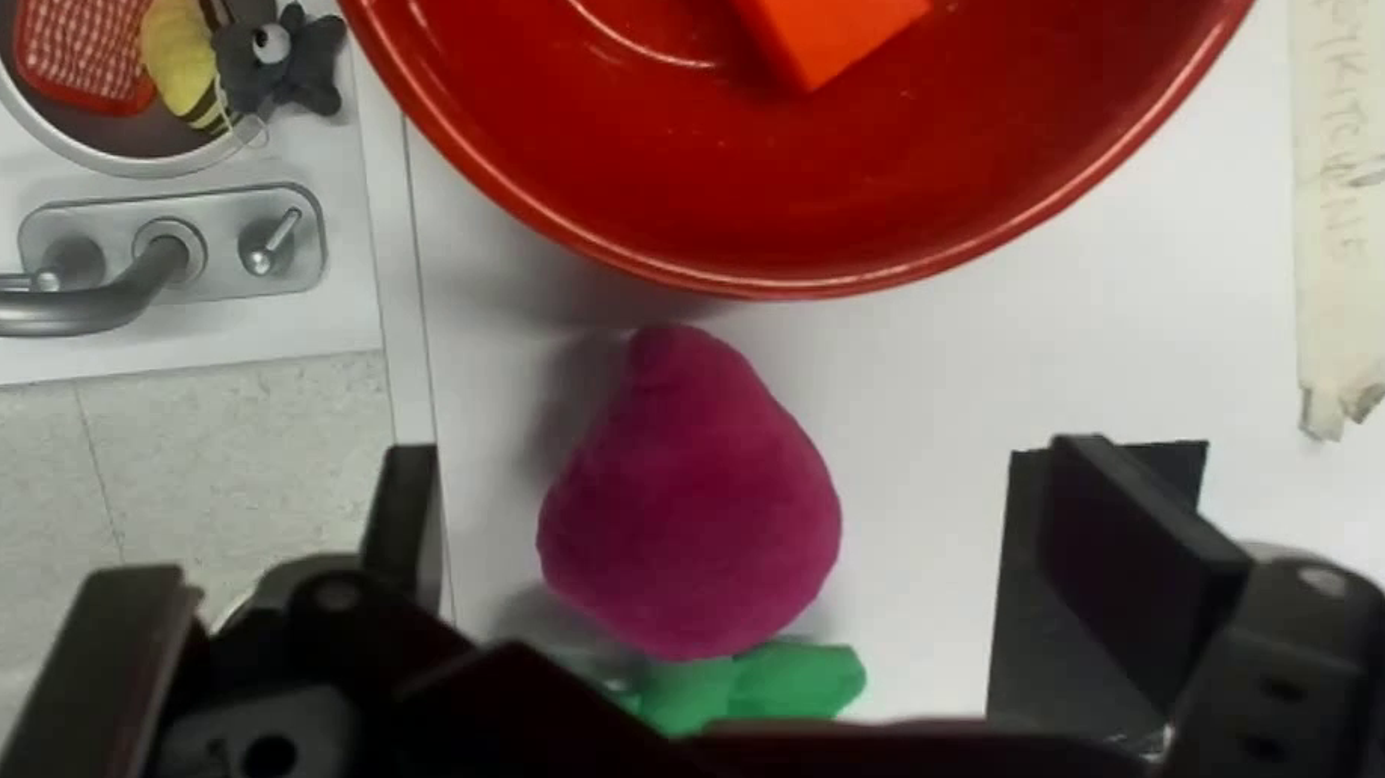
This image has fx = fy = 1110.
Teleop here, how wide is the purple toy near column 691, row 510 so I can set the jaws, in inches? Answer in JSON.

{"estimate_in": 2.2}

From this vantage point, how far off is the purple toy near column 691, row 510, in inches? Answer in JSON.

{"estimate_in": 8.3}

